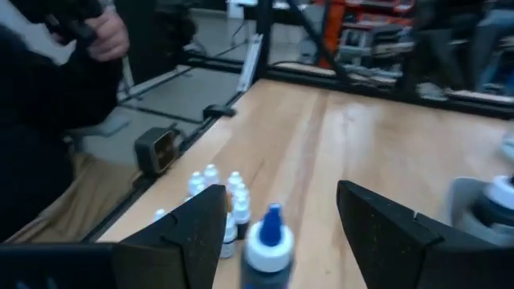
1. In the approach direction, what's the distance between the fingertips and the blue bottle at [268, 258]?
approximately 0.8 inches
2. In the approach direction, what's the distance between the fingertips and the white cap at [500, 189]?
approximately 3.3 inches
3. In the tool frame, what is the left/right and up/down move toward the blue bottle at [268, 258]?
left: 0.2 inches and down: 2.1 inches
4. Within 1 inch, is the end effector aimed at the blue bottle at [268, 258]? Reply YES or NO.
NO
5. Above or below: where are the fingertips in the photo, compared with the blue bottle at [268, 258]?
above
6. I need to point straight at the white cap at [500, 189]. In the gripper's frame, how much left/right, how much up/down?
right: 7.1 inches and down: 1.9 inches
